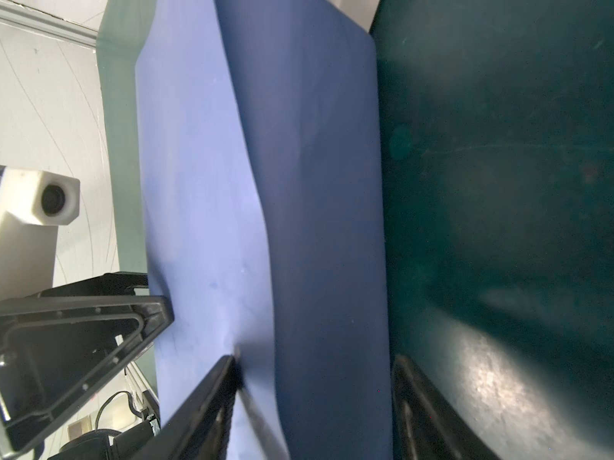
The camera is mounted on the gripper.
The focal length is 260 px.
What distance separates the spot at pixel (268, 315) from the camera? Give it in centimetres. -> Somewhere near 7.9 centimetres.
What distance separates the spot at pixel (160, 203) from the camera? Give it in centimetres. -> Somewhere near 14.1 centimetres.
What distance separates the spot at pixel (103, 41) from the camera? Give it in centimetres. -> Somewhere near 57.0 centimetres.
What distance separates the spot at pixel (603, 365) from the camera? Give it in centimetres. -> Somewhere near 8.2 centimetres.
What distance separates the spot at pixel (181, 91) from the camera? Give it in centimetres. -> Somewhere near 9.5 centimetres.
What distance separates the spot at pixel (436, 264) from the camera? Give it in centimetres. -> Somewhere near 11.5 centimetres.
